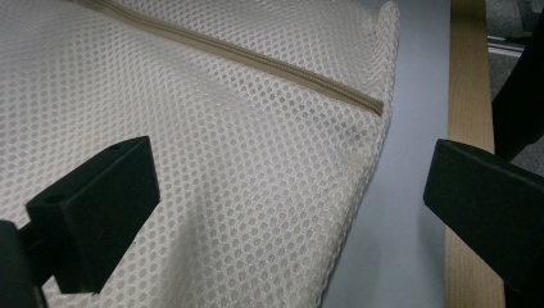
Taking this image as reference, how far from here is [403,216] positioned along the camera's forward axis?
0.122 meters

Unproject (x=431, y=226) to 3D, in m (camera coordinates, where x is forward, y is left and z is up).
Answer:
(0.120, -0.069, -0.031)

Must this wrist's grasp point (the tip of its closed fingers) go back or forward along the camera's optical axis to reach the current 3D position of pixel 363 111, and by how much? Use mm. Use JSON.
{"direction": "forward", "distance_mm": 25}

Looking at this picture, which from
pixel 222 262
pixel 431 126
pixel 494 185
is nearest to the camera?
pixel 494 185

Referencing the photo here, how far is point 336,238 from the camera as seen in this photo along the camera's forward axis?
11.3cm

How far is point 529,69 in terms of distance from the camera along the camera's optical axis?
0.289 metres

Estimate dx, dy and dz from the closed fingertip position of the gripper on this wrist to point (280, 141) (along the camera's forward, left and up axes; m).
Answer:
(0.020, 0.006, 0.008)

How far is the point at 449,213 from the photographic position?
8.4 centimetres

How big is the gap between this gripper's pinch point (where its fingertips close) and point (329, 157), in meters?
0.024

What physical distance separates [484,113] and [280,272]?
154mm

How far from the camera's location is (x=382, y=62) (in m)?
0.159

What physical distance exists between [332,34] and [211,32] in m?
0.072

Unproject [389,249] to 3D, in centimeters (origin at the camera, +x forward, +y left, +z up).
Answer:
(11.6, -4.9, -4.0)

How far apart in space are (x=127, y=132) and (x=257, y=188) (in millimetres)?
70

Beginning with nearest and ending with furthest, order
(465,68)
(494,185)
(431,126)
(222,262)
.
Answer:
(494,185) → (222,262) → (431,126) → (465,68)

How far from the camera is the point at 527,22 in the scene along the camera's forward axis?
1.108 metres

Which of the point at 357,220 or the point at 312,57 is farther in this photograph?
the point at 312,57

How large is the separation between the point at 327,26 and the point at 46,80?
0.520 feet

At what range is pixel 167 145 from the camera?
0.130 metres

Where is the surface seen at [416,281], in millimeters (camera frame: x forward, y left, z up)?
(112, -58, -51)

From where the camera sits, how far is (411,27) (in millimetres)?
172

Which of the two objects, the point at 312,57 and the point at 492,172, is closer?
the point at 492,172

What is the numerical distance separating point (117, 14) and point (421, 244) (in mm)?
209

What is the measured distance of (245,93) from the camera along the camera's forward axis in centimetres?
14.3

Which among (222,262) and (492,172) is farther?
(222,262)

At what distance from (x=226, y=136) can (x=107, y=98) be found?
69mm

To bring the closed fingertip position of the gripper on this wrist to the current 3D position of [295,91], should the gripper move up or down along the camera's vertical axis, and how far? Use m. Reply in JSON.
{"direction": "up", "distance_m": 0.033}
